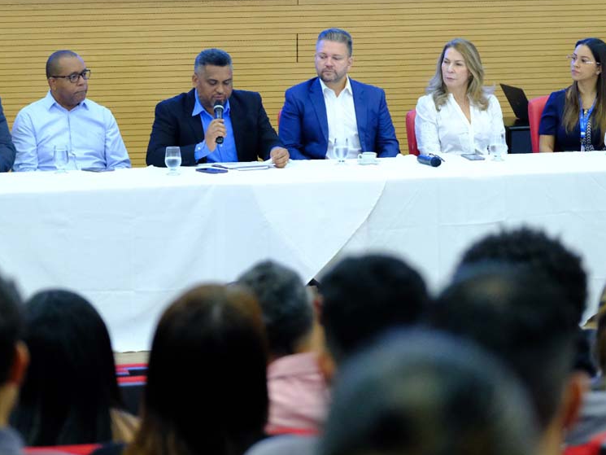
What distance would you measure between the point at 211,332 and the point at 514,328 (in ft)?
3.07

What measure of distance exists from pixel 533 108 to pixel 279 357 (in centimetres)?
640

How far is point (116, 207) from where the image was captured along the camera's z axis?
25.2 ft

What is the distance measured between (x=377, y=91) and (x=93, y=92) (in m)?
3.00

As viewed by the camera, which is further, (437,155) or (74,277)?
(437,155)

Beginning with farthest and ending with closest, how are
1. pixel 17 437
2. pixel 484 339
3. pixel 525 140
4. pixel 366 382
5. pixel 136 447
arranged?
pixel 525 140 > pixel 136 447 > pixel 17 437 > pixel 484 339 > pixel 366 382

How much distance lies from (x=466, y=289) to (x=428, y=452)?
91 centimetres

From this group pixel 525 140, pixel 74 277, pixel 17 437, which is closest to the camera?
pixel 17 437

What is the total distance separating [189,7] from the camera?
40.9 ft

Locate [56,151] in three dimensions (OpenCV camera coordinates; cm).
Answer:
(-106, -32, 836)

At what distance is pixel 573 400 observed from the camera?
6.98 ft

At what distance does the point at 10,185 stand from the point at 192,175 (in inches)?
32.7

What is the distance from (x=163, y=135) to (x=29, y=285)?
201 centimetres

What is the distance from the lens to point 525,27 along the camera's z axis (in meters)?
13.3

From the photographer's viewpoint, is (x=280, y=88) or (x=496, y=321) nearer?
(x=496, y=321)

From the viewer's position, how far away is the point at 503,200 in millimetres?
8284

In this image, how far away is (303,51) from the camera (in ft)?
42.2

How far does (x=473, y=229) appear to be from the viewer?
8256 millimetres

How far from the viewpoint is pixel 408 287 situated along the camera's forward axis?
3.14 metres

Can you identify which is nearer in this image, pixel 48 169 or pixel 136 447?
pixel 136 447

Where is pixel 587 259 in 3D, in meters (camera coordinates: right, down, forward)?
(1.24, 0.14, 8.46)

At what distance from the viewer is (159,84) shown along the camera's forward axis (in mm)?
12555

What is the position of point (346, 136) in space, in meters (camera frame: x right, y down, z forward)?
(0.22, -0.46, 9.91)
